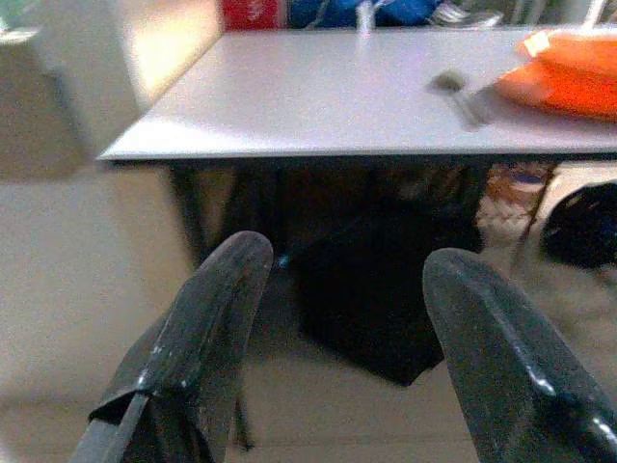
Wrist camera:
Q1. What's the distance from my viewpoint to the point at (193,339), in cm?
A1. 6.2 centimetres.

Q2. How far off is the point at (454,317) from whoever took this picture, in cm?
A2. 8.5 centimetres.

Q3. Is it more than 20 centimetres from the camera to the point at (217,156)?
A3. Yes.

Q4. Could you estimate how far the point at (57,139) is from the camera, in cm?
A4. 51.0 centimetres.

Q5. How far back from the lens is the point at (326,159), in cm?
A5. 36.6 centimetres.

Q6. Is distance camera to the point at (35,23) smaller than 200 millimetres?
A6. No.

